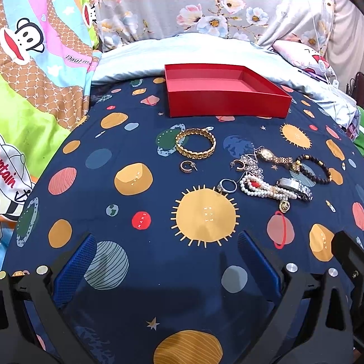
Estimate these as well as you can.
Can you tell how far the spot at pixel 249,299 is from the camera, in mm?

It's roughly 114 millimeters from the lens.

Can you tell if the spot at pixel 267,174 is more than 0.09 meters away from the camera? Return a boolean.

true

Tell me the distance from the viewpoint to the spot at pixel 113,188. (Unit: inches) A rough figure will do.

The camera is 7 inches from the spot at pixel 113,188.

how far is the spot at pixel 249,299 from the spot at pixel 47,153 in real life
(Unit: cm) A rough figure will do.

It's about 41 centimeters.

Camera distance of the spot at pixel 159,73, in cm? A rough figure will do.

I'd estimate 44 centimeters.

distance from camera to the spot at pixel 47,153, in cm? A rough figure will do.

About 28 centimeters.

